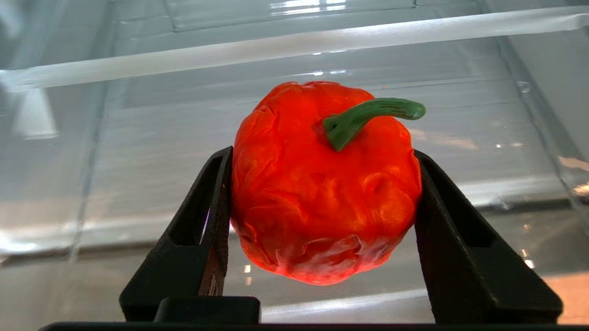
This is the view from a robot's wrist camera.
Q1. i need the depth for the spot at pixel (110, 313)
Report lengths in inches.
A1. 9.6 inches

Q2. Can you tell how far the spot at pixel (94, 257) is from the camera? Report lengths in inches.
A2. 10.5 inches

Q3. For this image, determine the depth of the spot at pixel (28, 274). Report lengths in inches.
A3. 10.2 inches

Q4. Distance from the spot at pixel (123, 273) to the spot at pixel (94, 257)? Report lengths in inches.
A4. 1.3 inches

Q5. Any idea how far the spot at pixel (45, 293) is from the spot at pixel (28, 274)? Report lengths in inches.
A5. 1.0 inches

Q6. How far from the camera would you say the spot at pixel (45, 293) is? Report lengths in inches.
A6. 9.9 inches

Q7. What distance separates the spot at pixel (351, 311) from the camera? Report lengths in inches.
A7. 9.8 inches

